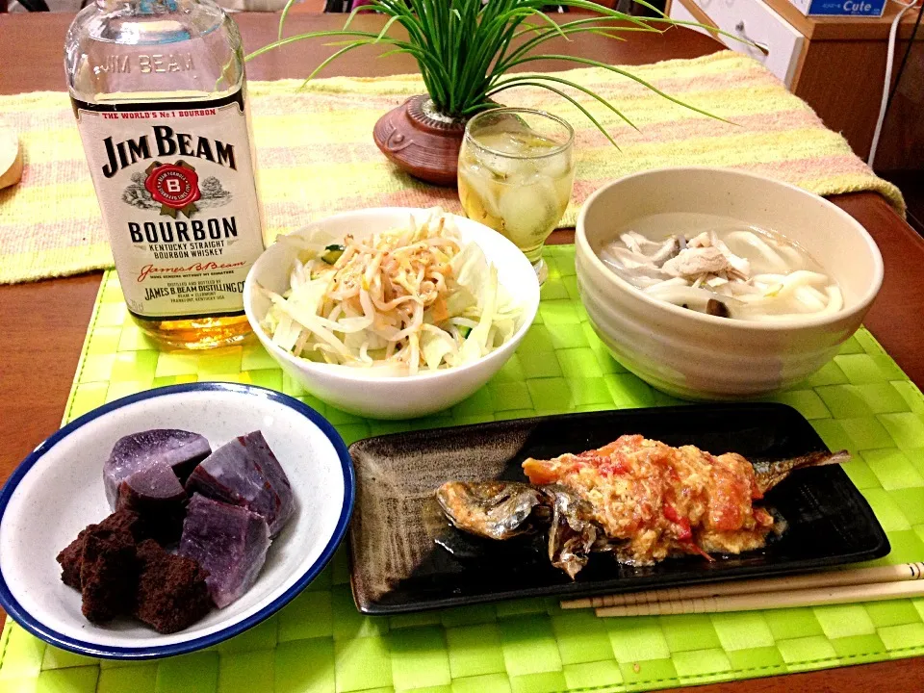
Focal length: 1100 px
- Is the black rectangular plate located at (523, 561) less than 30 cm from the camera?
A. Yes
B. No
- B
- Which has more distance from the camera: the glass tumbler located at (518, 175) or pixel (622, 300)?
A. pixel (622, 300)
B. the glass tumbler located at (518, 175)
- B
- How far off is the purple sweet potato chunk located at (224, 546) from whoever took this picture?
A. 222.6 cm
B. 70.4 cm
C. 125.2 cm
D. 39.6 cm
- D
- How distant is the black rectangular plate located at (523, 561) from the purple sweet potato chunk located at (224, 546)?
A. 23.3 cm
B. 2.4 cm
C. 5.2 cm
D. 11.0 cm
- D
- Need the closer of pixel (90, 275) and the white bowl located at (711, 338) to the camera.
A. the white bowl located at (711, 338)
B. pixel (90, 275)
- A
